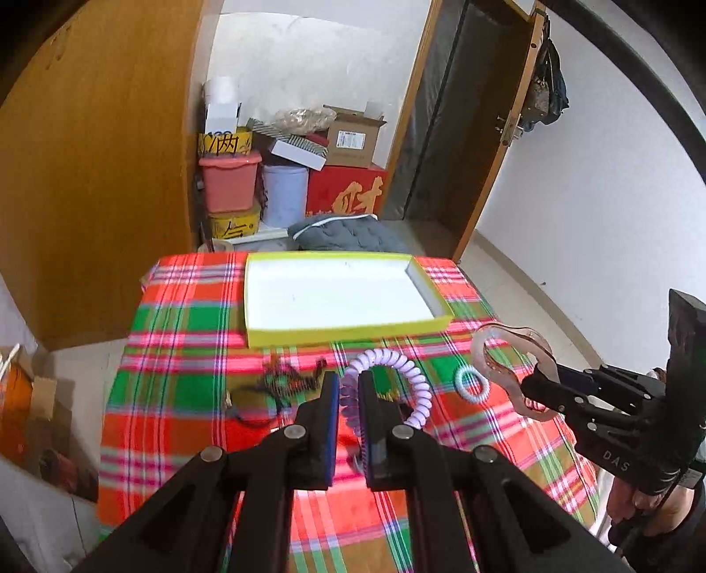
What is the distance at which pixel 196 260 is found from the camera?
0.397 m

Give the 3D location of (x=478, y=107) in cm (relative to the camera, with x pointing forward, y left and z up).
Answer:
(145.1, -96.4, 150.0)

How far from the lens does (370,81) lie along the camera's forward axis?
0.949 metres

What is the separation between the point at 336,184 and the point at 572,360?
1.677m

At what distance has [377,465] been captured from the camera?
69 mm

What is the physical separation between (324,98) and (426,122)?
2.842ft

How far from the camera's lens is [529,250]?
159.8 cm

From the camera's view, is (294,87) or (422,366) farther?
(294,87)

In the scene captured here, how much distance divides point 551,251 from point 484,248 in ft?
1.969

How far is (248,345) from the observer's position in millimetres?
297

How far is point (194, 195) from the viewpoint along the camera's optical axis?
68.6 centimetres

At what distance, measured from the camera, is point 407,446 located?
0.072 m

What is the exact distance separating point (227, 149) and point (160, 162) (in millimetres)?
325

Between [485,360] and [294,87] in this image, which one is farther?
[294,87]

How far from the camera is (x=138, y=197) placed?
49.3 cm

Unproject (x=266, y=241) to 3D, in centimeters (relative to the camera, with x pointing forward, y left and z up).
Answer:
(104.3, 34.1, 26.9)

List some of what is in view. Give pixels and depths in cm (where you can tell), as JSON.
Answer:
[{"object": "lilac spiral hair tie", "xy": [397, 375]}, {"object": "plaid tablecloth", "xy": [177, 397], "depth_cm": 23.3}]

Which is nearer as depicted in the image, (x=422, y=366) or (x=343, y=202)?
(x=422, y=366)
